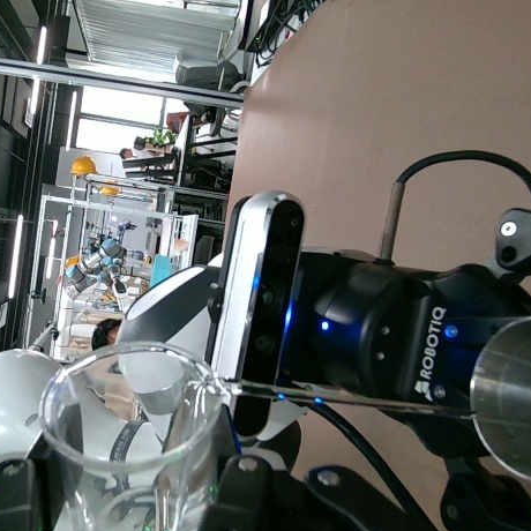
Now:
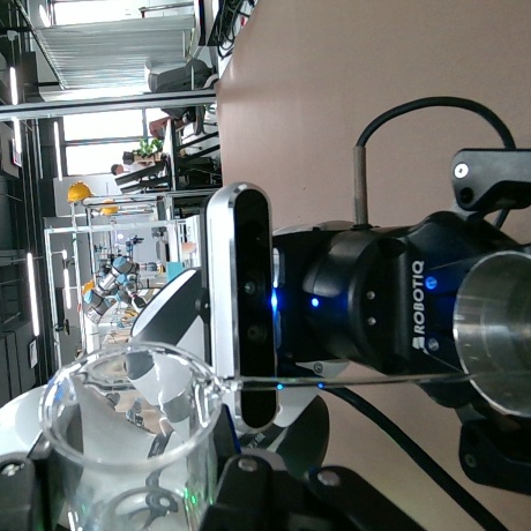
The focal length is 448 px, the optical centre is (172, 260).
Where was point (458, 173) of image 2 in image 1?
[505, 231]
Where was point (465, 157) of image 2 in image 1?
[516, 217]
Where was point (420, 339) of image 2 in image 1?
[424, 384]
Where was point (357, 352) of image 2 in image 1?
[358, 383]
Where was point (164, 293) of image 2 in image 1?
[166, 285]
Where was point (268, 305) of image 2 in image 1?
[282, 318]
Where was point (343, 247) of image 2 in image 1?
[365, 278]
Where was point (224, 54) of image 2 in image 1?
[261, 63]
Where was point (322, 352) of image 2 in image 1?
[318, 376]
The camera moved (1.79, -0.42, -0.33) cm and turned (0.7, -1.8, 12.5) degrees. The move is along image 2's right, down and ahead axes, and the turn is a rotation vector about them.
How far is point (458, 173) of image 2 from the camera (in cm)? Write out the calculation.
Match in image 1: (505, 231)
Lens distortion: small
With the camera's turn undone = (505, 231) rotated by (-0.7, 1.8, -12.5) degrees = (513, 161)
Disparity in x = 513 - 458 = 55 px
Pixels from centre = 513 - 172 = 341 px
Depth = (focal length · move right - pixels from centre · move ahead) / disparity = (448 · 1.79 - 341 · (-0.33)) / 55 = (801.92 - (-112.53)) / 55 = 914.45 / 55 = 16.6 cm
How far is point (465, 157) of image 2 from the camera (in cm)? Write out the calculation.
Match in image 1: (516, 217)
Lens distortion: small
With the camera's turn undone = (516, 217) rotated by (-0.7, 1.8, -12.5) degrees = (521, 145)
Disparity in x = 521 - 465 = 56 px
Pixels from centre = 521 - 172 = 349 px
Depth = (focal length · move right - pixels from centre · move ahead) / disparity = (448 · 1.79 - 349 · (-0.33)) / 56 = (801.92 - (-115.17)) / 56 = 917.09 / 56 = 16.4 cm
